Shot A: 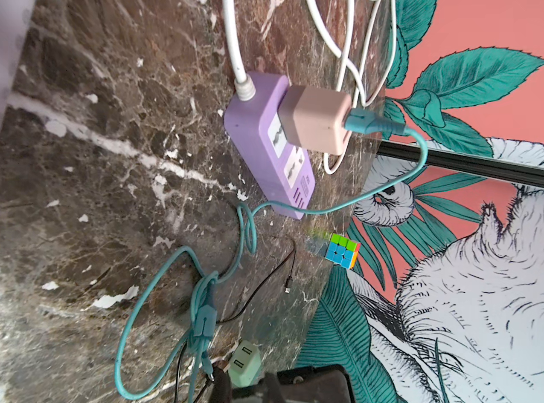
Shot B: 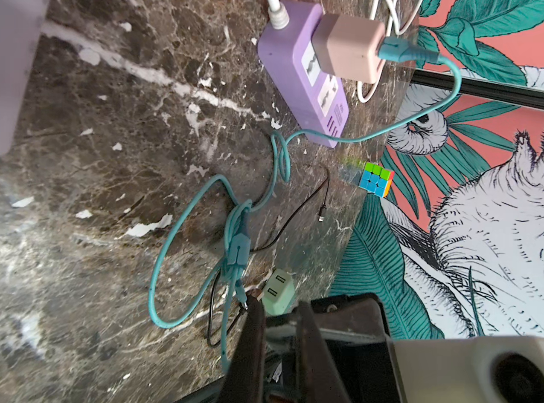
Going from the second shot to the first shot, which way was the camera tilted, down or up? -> Up
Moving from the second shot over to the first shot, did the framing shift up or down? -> Up
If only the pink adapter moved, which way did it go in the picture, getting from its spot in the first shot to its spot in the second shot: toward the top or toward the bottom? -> Toward the top
